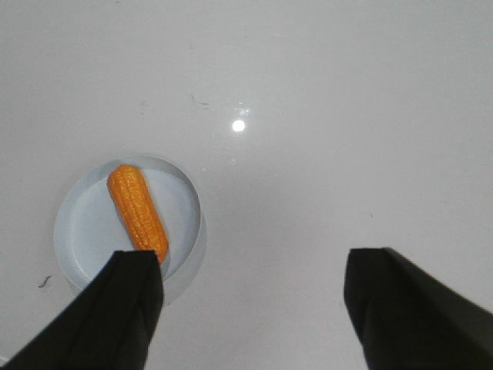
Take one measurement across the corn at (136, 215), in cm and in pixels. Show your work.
Actual span ~ 3.9 cm
Edge pixels: (123, 221), (154, 207)
Span in pixels = sqrt((154 - 123)**2 + (221 - 207)**2) = 34 px
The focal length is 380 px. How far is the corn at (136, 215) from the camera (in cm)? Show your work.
Depth = focal length * actual span / span in pixels = 380 * 3.9 / 34 = 43.6 cm
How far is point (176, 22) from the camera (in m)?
0.617
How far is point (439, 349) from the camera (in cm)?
7.3
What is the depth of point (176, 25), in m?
0.614
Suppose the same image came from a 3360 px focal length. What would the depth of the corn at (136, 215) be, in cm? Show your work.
Depth = focal length * actual span / span in pixels = 3360 * 3.9 / 34 = 385.4 cm
